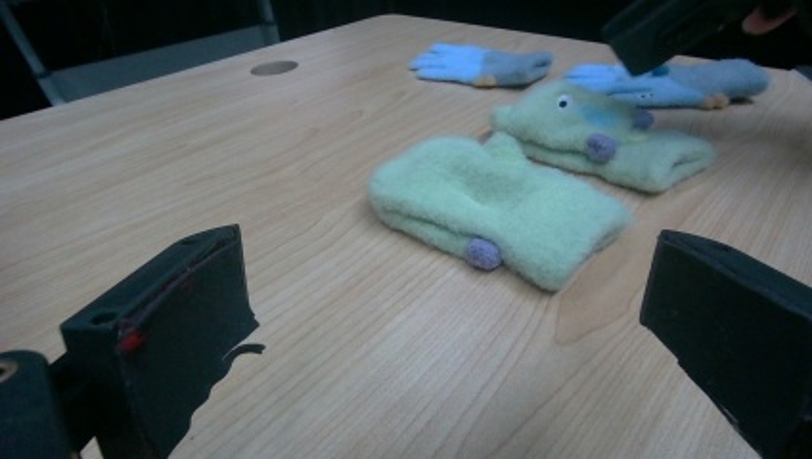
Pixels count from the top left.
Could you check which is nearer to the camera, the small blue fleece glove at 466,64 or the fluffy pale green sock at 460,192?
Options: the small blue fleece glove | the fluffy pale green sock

the fluffy pale green sock

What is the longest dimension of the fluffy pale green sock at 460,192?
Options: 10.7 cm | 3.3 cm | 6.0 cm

10.7 cm

